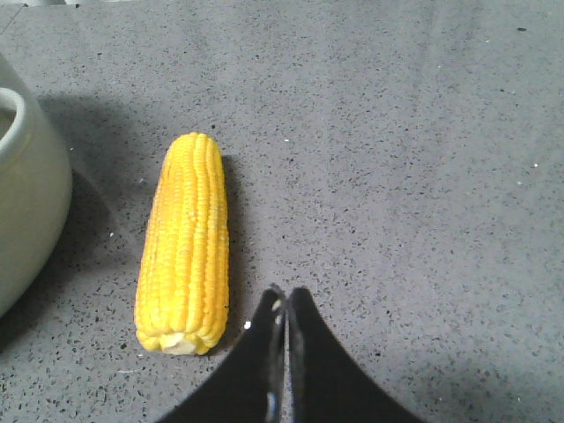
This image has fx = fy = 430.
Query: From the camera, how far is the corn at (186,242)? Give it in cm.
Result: Roughly 24.8 cm.
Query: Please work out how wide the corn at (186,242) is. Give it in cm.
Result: Roughly 4.9 cm.
